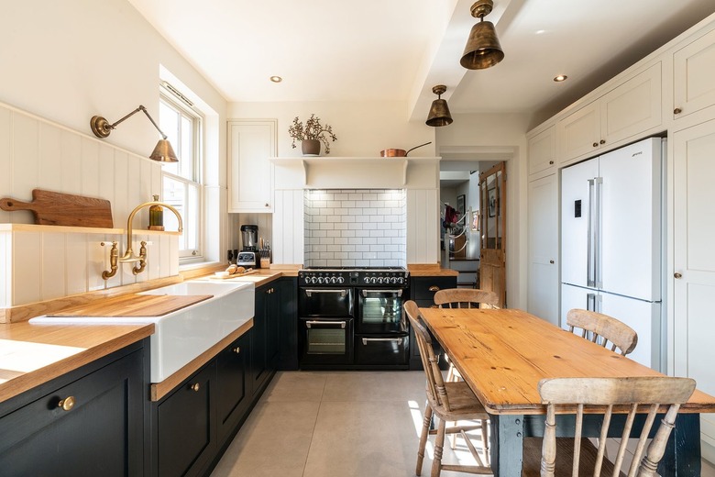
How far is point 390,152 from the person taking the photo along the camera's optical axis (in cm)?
317

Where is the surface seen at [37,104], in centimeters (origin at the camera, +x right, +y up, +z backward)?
(-143, 60, -141)

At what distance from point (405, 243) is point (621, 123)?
1.98 metres

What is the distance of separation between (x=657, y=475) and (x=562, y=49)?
268cm

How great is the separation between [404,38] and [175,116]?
2077 mm

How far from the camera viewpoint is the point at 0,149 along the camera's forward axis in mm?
1244

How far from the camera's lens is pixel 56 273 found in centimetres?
142

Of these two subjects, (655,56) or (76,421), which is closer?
(76,421)

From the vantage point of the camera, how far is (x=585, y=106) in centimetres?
275

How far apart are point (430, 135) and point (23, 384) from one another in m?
3.39

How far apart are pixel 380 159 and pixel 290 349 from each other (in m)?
2.03

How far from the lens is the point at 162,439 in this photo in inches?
48.8

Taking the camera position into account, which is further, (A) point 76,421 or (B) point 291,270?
(B) point 291,270

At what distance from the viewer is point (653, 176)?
2076mm

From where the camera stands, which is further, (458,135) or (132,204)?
(458,135)

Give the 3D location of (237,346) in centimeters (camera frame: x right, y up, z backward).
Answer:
(-75, -68, -198)

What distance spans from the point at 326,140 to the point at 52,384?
2.98 meters

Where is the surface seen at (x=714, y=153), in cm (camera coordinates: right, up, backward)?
(196, 47, -173)

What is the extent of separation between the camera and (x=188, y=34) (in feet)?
7.54

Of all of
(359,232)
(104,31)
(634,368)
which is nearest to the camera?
(634,368)

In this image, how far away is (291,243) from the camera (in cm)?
330

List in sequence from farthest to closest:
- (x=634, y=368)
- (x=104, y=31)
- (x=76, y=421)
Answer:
(x=104, y=31), (x=634, y=368), (x=76, y=421)

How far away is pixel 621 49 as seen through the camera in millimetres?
2438
